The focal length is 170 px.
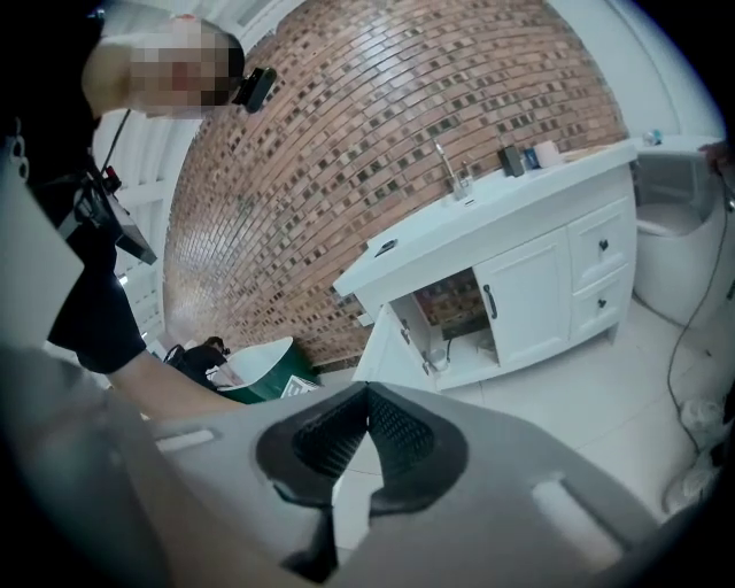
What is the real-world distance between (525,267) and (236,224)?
1609 millimetres

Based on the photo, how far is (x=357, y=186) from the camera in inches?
30.52

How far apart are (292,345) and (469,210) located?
4.579 ft

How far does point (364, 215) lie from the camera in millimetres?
840

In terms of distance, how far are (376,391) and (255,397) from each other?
1597 millimetres

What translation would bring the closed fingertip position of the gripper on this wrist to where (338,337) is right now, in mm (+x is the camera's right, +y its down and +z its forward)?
(-225, 263, 1224)

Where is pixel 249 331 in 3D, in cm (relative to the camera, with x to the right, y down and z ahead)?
(-128.7, 37.8, 166.9)

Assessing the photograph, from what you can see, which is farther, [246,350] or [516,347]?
[246,350]

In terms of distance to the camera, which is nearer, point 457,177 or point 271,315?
point 457,177

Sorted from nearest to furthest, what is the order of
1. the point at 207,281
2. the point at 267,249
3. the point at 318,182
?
the point at 318,182 < the point at 267,249 < the point at 207,281

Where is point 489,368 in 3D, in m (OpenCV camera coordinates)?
(0.480, 0.282, 0.578)

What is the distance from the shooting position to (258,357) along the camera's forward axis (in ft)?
5.112

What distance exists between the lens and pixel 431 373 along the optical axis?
675mm

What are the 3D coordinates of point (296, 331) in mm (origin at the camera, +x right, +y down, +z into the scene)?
(-614, 300, 1430)

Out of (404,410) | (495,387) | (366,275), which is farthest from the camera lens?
(495,387)

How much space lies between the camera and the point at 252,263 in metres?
1.186

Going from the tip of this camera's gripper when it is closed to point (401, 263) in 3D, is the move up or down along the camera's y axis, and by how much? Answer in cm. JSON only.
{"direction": "up", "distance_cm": 13.2}

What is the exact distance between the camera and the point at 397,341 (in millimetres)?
523

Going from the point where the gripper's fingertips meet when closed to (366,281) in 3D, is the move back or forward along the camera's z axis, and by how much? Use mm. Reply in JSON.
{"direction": "forward", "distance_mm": 349}

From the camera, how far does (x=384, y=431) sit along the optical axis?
84 mm

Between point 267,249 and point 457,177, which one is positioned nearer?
point 457,177

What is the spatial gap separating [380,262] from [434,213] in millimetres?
458

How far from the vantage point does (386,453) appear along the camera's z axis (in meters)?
0.080

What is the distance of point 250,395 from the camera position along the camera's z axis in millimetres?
1141

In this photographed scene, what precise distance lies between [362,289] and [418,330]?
15.17 inches

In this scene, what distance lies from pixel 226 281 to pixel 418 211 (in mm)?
1711

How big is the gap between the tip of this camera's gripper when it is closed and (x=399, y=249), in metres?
0.336
